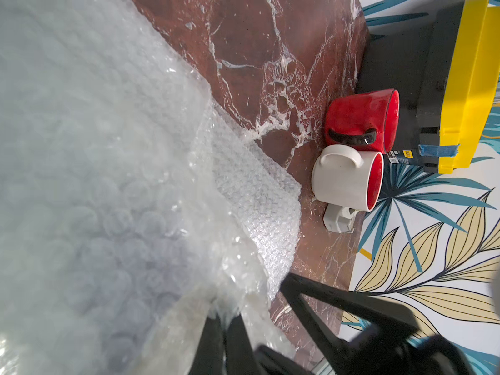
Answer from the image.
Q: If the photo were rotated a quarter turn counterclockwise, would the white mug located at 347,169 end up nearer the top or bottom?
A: top
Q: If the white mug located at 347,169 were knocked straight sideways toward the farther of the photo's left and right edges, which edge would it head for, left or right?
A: left
